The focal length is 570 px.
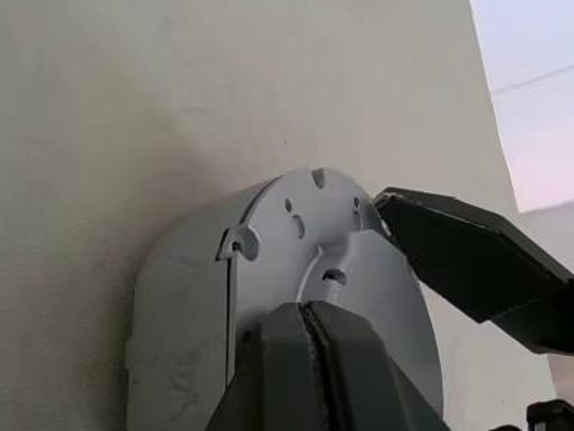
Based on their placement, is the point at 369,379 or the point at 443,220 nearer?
the point at 369,379

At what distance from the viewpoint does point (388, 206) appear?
0.148m

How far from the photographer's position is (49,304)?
0.105 metres

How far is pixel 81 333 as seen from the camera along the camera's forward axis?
0.109m

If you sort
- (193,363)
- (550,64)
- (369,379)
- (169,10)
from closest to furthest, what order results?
(369,379)
(193,363)
(169,10)
(550,64)

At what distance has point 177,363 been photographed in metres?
0.102

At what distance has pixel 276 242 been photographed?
0.111 m

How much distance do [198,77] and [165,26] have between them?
0.016 metres

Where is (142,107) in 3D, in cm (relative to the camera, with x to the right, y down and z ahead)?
(-3.5, -2.6, 14.0)

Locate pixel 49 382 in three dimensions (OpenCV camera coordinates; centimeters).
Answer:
(-4.4, 3.1, 10.0)

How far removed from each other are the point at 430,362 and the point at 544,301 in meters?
0.035

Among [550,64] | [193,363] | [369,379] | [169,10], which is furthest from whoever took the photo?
[550,64]

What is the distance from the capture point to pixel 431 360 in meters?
0.144

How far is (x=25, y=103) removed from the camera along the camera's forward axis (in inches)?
4.41

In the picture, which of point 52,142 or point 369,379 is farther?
point 52,142

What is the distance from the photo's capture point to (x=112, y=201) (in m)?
0.125

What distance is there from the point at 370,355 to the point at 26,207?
0.072 metres

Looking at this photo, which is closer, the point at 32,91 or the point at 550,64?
the point at 32,91

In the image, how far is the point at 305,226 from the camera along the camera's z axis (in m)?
0.121

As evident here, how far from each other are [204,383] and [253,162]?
92 mm

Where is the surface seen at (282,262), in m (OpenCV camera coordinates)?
(-0.001, 0.009, 0.111)

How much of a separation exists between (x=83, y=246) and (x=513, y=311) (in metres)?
0.111
